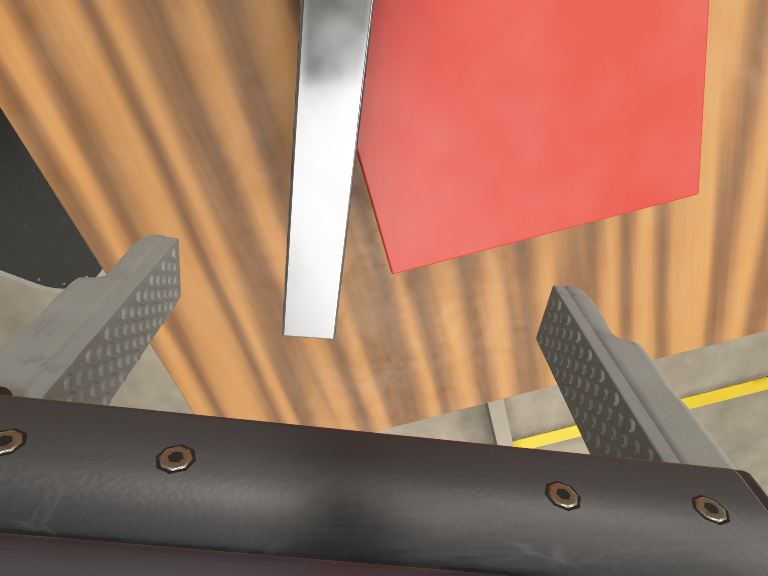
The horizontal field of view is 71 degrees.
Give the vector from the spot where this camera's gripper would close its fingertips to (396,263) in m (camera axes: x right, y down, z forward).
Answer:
(0.014, -0.018, 0.216)

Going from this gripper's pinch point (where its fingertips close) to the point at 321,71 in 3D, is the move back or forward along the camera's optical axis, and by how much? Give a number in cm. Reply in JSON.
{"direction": "forward", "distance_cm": 11.5}

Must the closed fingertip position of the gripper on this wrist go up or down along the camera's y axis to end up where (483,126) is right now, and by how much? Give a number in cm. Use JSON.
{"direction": "up", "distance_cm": 10.2}

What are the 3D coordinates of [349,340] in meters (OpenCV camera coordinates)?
(-0.036, 0.054, 0.558)

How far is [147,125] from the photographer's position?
434mm

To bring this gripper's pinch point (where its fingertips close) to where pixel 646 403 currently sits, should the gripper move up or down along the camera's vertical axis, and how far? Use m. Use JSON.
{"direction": "down", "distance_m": 0.024}

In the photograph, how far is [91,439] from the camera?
6.9 centimetres

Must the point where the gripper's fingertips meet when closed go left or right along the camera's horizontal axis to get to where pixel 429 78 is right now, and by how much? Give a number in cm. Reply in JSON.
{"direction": "right", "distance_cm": 3.2}

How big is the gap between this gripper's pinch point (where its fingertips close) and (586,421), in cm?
7.1

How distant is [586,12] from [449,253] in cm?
16.6

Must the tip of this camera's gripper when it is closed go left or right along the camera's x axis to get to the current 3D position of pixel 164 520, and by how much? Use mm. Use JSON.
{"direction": "left", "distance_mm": 19}

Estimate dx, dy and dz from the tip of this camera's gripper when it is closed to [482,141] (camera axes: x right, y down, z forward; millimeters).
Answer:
(68, -93, 177)

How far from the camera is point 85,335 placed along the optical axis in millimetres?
109

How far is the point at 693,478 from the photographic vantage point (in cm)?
7.8

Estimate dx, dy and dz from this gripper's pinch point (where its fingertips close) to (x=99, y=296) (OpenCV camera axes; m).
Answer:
(-0.058, 0.001, -0.044)

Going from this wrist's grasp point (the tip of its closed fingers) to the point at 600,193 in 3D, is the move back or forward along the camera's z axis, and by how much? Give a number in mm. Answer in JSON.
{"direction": "forward", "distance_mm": 201}

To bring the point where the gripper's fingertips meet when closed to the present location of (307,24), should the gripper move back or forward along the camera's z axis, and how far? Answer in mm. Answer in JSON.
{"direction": "forward", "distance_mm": 103}

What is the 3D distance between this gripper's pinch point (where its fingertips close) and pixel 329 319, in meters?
0.196

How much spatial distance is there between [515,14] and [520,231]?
0.449 ft

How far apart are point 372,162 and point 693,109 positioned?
0.206 meters
